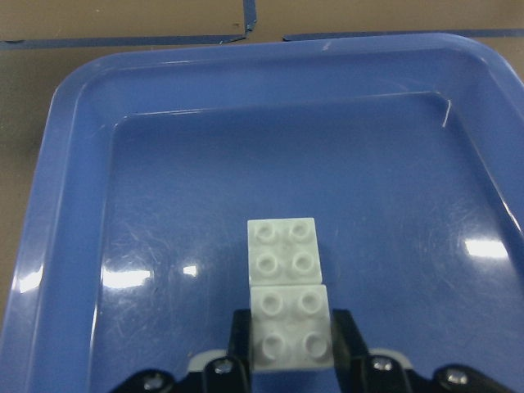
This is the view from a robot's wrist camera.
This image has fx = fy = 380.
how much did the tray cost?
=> can't tell from the photo
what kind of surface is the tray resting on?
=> a brownish surface with dark tape strips
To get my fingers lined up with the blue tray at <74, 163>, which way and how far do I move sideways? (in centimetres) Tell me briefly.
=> Probably 10.9 cm to the left.
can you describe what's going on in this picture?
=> two pale, whitish toy bricks with round studs sit end to end in a shiny blue tray. the dark fingers of a gripper are on either side of the nearer brick. behind the tray there's a brownish surface with strips of dark tape on it.
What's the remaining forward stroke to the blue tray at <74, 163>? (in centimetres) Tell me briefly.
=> About 4.2 cm along the axis.
